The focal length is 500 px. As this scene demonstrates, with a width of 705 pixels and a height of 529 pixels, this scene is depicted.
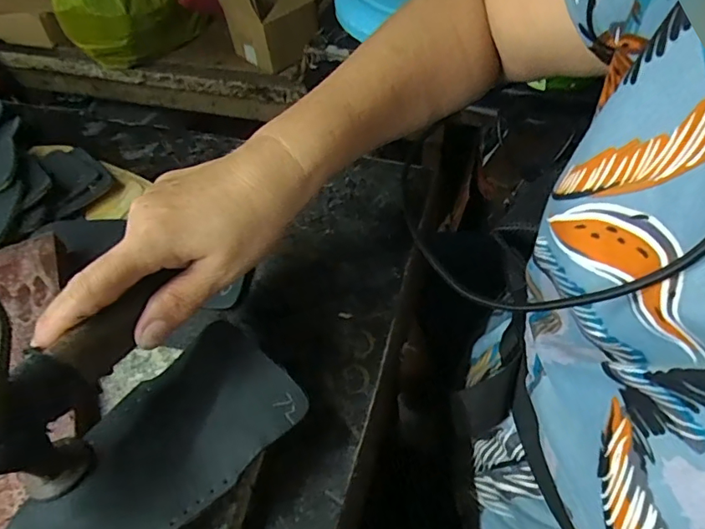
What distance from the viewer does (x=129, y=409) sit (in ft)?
0.959

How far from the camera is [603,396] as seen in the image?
24.1 cm

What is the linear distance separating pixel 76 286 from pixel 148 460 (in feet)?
0.325

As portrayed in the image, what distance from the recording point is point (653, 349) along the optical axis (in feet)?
0.730

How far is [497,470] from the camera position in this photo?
1.166 feet

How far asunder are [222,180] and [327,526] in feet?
0.641

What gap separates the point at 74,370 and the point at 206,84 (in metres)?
0.942

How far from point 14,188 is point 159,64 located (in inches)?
31.12

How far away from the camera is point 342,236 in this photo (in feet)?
1.299

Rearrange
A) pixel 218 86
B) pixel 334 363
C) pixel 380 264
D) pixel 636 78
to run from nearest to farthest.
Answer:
pixel 636 78, pixel 334 363, pixel 380 264, pixel 218 86

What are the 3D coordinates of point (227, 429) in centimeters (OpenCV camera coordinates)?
(-6.8, 9.0, 28.6)

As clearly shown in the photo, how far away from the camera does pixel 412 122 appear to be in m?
0.327

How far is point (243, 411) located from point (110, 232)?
0.213 meters

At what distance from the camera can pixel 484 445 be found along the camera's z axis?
0.366m

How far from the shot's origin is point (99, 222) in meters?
0.417

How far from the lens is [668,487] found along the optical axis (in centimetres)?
18.8

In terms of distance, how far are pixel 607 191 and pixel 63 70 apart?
129.4 centimetres

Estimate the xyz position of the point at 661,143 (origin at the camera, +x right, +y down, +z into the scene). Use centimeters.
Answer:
(13.6, -5.3, 21.2)

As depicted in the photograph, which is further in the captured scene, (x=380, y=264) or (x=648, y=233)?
(x=380, y=264)

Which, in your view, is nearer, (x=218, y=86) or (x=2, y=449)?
(x=2, y=449)

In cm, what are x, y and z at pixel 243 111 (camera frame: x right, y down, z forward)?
(-23.2, -33.2, 108.8)

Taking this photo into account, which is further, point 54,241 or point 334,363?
point 54,241

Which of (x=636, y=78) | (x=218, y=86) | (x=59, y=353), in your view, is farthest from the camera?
(x=218, y=86)
